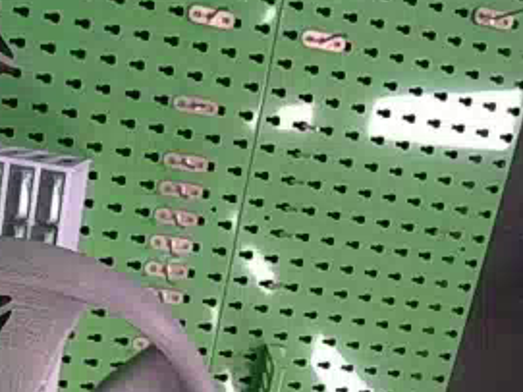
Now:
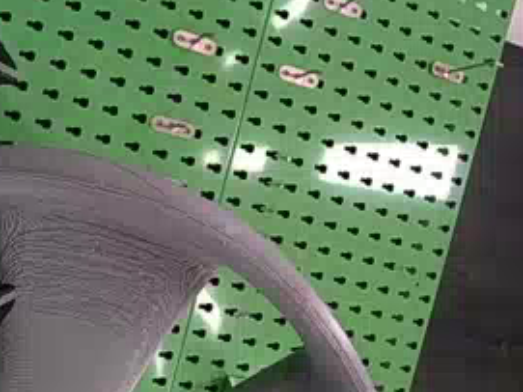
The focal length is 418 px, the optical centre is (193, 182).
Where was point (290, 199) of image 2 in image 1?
[321, 169]
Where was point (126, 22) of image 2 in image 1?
[140, 3]
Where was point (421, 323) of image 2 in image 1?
[468, 288]
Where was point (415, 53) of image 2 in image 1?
[455, 0]
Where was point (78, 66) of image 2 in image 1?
[97, 53]
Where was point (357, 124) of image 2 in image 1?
[391, 86]
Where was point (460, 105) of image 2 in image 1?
[509, 54]
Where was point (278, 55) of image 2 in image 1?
[301, 20]
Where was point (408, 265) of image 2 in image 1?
[452, 229]
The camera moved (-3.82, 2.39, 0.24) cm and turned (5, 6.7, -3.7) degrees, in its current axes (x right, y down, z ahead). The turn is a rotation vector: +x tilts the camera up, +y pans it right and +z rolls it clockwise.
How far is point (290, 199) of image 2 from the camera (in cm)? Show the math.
Same point in image 1: (321, 169)
Lens distortion: small
Corrected for the turn = (321, 169) rotated by (-5, -6.7, 3.7) degrees = (269, 212)
Shift in x = 269 - 290 = -21 px
Pixels from centre = 269 - 193 = 76 px
Depth = (focal length · move right - pixels from centre · move ahead) / shift = (418 · (-3.82) - 76 · 0.24) / (-21) = (-1596.76 - 18.24) / (-21) = -1615 / (-21) = 76.9 cm
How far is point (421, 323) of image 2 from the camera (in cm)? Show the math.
Same point in image 1: (468, 288)
Lens distortion: small
Corrected for the turn = (468, 288) rotated by (-5, -6.7, 3.7) degrees = (401, 335)
Shift in x = 401 - 421 = -20 px
Pixels from centre = 401 - 193 = 208 px
Depth = (focal length · move right - pixels from centre · move ahead) / shift = (418 · (-3.82) - 208 · 0.24) / (-20) = (-1596.76 - 49.92) / (-20) = -1646.68 / (-20) = 82.3 cm
